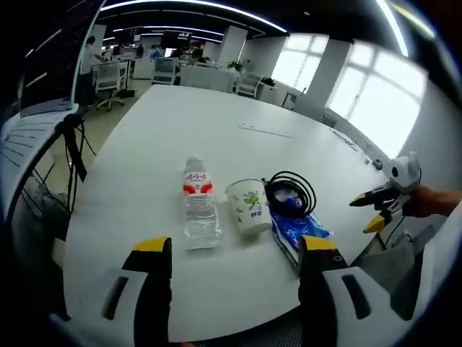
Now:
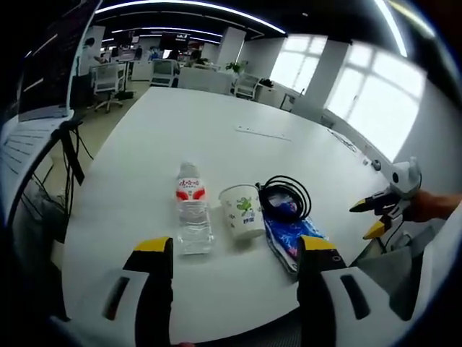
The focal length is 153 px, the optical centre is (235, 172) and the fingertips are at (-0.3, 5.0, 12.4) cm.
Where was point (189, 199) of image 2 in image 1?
[196, 192]
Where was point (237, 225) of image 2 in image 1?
[244, 219]
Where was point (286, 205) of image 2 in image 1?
[291, 200]
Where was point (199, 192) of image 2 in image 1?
[206, 186]
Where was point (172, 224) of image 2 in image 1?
[179, 219]
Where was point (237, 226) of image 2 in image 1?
[244, 220]
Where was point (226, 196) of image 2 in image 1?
[233, 191]
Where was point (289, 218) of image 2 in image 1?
[294, 213]
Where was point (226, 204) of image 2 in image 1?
[233, 199]
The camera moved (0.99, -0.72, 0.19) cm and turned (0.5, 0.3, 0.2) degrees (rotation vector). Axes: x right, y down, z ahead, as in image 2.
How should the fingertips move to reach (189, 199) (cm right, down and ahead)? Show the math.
Same point in image 1: (196, 192)
Lens distortion: small
Without the rotation = (196, 192) rotated by (-0.5, -0.3, -0.2) degrees = (195, 194)
Parallax in x = 195 − 189 = 6 px, too small to triangulate
Estimated depth ≈ 21.2 cm
Right of the camera ≈ -6.7 cm
Down from the camera ≈ 3.8 cm
Offset = (right, down, depth) − fingertips = (-6.7, 3.8, 21.2) − (-0.3, 5.0, 12.4) = (-6.4, -1.2, 8.8) cm
Between the fingers? no
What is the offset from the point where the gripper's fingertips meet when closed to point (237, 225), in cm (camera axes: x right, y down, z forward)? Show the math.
Same point in image 1: (244, 219)
Lens distortion: small
Without the rotation = (244, 219) rotated by (-0.5, -0.3, -0.2) degrees = (243, 220)
Parallax in x = 243 − 237 = 6 px, too small to triangulate
Estimated depth ≈ 21.7 cm
Right of the camera ≈ 0.2 cm
Down from the camera ≈ 7.9 cm
Offset = (right, down, depth) − fingertips = (0.2, 7.9, 21.7) − (-0.3, 5.0, 12.4) = (0.5, 2.9, 9.3) cm
Between the fingers? no
